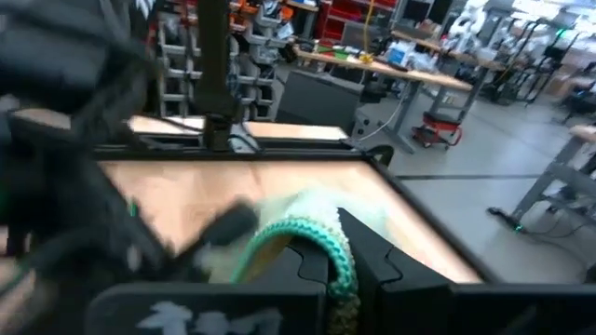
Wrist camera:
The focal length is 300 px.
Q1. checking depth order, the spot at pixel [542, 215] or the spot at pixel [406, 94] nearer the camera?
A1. spot at pixel [542, 215]

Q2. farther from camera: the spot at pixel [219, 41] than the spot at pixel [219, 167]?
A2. No

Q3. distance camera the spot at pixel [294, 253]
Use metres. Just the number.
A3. 0.07

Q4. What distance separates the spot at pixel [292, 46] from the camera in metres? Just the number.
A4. 2.26

